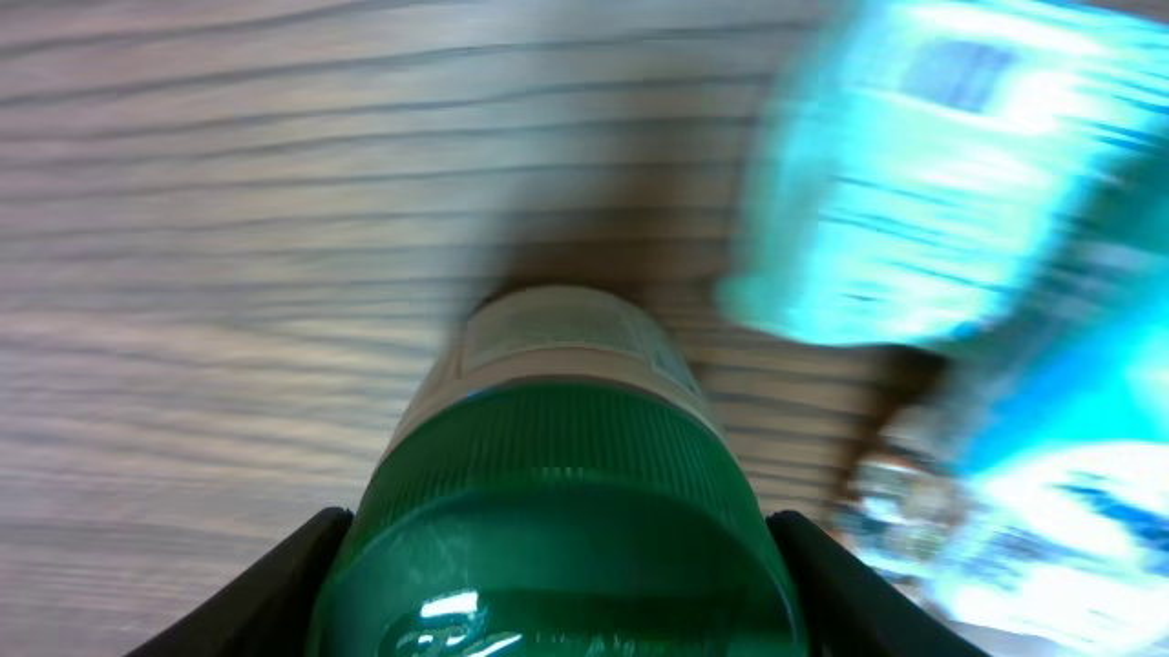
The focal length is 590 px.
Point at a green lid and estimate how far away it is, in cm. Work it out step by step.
Pixel: (558, 537)
Opposite edges: (354, 520), (759, 517)
Apparent size = √((759 - 354)² + (520 - 517)²) = 405 px
Real size ≈ 5.2 cm
Depth = focal length · real size / apparent size = 590 · 5.2 / 405 = 7.6 cm
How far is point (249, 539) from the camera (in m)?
0.184
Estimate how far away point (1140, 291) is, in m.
0.102
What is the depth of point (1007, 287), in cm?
12.0
